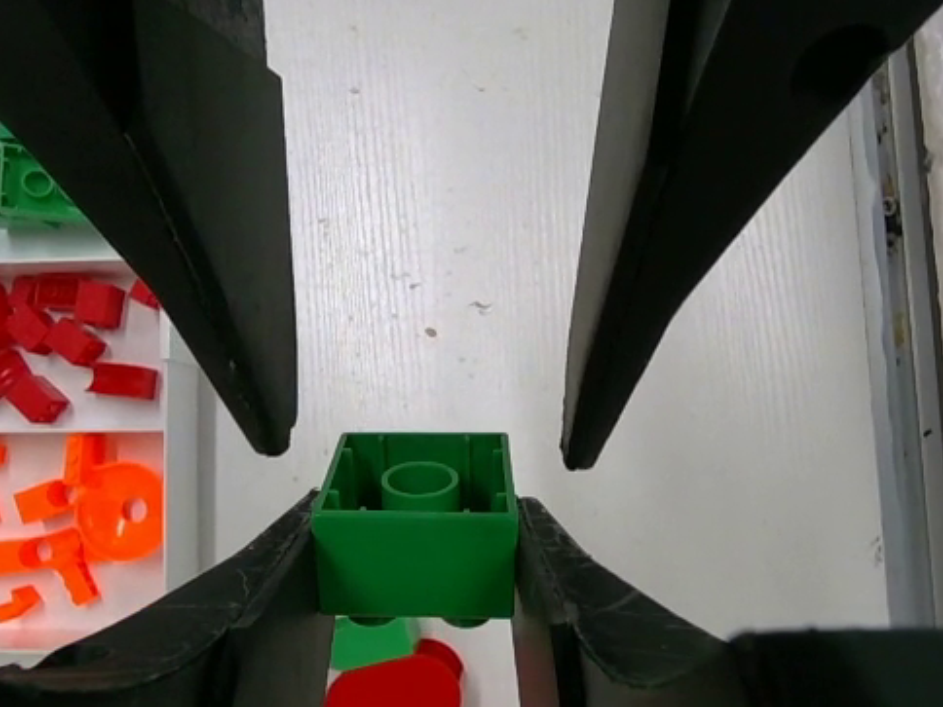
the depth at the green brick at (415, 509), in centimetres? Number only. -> 13.0
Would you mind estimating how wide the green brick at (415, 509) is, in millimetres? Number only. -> 33
